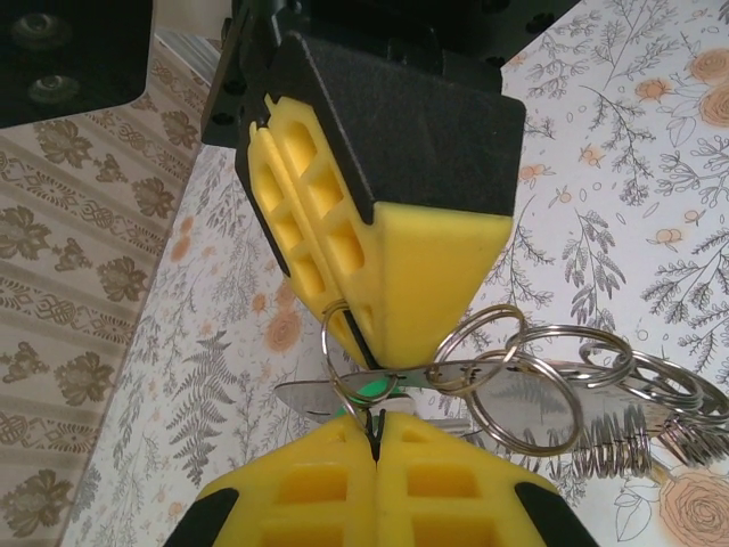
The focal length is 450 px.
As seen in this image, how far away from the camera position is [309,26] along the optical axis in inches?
3.52

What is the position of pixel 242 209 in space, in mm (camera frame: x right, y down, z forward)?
(-164, -84, 575)

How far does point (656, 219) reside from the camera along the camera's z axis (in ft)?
0.964

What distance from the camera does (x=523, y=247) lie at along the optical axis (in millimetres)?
338

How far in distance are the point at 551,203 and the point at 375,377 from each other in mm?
287

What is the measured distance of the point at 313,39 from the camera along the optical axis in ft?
0.267

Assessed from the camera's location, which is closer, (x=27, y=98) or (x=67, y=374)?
(x=27, y=98)

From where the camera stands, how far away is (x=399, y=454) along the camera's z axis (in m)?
0.073

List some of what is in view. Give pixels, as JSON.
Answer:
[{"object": "keyring", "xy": [333, 348]}]

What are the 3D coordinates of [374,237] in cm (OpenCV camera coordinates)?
(0.1, -0.7, 8.3)

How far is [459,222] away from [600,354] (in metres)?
0.236

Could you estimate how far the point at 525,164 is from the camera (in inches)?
14.54

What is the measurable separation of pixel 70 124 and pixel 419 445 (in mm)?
705

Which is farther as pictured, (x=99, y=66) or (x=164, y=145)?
(x=164, y=145)

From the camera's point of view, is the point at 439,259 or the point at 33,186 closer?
the point at 439,259

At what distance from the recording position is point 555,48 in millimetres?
406

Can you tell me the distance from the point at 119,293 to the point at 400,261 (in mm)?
642

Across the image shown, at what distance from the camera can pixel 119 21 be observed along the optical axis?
9.1cm
